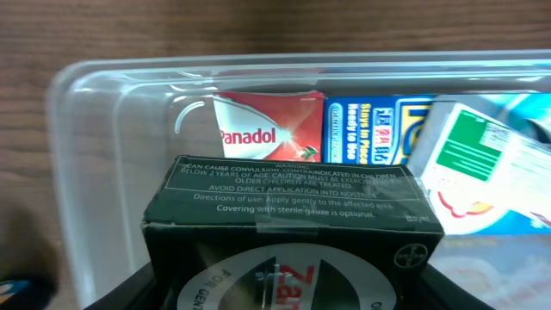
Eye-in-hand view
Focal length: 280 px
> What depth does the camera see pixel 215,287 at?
2.5in
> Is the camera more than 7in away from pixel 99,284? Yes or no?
Yes
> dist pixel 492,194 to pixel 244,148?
6.3in
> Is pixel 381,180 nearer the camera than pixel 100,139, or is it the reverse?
Pixel 381,180
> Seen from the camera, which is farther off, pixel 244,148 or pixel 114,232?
Pixel 114,232
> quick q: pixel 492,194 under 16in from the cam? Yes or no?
Yes
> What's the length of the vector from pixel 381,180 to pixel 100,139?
8.5in
